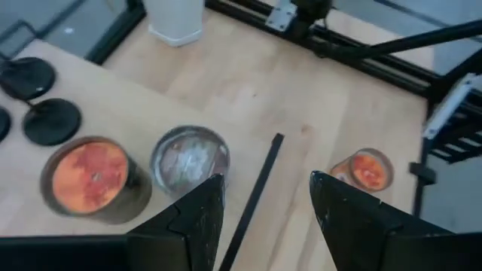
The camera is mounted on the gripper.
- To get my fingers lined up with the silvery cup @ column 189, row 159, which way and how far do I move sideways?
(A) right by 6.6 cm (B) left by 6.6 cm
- B
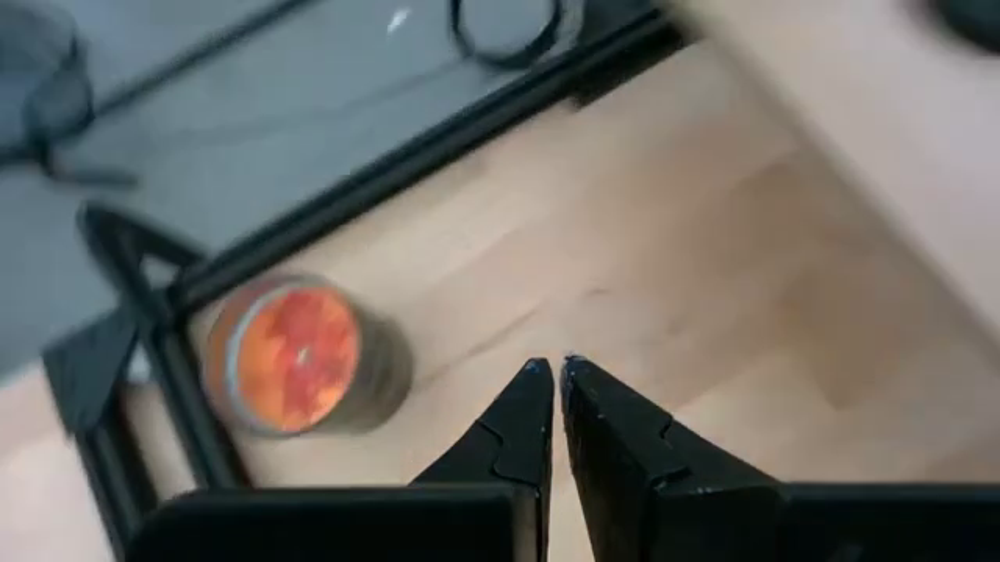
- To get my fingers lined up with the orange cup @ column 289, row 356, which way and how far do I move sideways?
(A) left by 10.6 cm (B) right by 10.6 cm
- A
